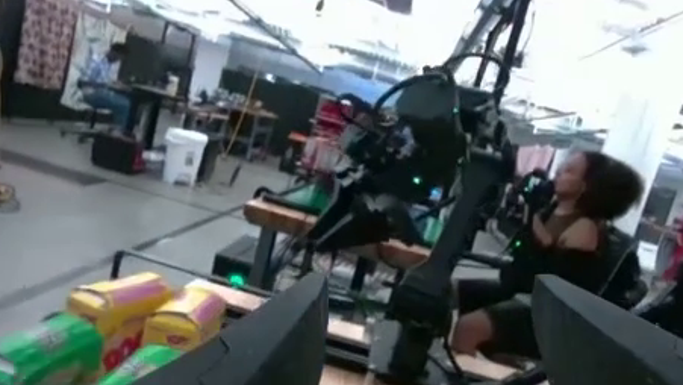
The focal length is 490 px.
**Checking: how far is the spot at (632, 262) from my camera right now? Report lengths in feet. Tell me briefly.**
About 6.4 feet from the camera.

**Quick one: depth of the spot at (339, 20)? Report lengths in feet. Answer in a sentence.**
I'd say 17.4 feet.

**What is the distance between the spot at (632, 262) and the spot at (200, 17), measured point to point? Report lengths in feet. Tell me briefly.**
Roughly 16.3 feet in a straight line.

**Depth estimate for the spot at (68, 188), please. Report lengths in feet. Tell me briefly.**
15.2 feet or so.

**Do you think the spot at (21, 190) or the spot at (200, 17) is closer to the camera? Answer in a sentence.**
The spot at (21, 190) is the nearer one.

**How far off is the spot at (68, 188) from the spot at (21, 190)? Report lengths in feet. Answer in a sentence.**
They're about 1.4 feet apart.

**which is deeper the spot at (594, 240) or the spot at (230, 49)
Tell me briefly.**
The spot at (230, 49).

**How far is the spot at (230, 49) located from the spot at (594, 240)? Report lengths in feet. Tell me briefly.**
Close to 15.0 feet.

